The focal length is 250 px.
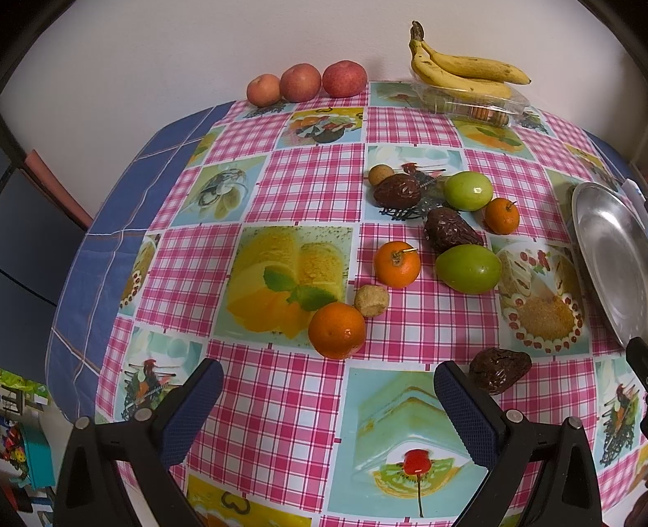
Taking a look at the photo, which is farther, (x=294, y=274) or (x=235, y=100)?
(x=235, y=100)

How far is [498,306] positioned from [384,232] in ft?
0.401

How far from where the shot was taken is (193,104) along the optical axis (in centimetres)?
49.1

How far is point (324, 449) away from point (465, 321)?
0.144m

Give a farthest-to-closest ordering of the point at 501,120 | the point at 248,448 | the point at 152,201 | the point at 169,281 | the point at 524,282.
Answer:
the point at 152,201, the point at 501,120, the point at 169,281, the point at 524,282, the point at 248,448

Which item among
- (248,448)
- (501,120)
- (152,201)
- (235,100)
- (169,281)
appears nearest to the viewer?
(248,448)

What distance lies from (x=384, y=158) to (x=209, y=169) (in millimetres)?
250

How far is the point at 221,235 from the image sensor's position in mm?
261

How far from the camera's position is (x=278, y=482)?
131mm

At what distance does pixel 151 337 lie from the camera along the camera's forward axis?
217 millimetres

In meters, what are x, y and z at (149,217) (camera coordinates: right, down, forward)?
(-0.267, -0.077, 0.319)

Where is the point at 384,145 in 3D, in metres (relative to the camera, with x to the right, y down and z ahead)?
(0.073, -0.146, 0.282)

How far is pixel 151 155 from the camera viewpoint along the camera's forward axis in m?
0.451

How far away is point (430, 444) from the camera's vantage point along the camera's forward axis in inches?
5.16

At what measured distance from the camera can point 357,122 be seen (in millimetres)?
320

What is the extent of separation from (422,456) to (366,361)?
85 mm

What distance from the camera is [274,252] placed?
0.237m

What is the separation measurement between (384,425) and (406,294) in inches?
4.03

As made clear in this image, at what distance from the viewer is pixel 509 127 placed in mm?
288

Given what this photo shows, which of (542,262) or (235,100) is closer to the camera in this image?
(542,262)

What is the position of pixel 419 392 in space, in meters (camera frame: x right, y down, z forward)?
(0.069, 0.090, 0.155)

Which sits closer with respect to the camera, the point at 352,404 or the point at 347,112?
the point at 352,404

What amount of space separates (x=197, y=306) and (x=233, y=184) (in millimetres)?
164
